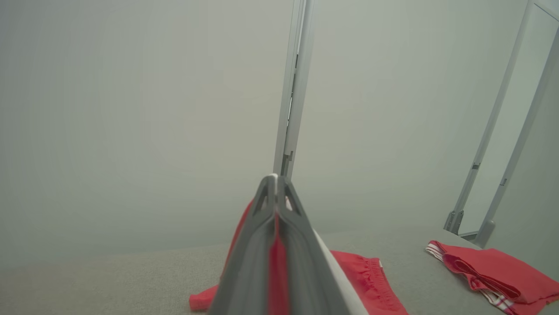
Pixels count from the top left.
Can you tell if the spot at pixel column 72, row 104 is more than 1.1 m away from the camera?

no

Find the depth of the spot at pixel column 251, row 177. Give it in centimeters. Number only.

67.7

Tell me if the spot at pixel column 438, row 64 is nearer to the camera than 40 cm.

no

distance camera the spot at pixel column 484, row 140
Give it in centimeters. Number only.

100.6

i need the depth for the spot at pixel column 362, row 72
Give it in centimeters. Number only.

70.5

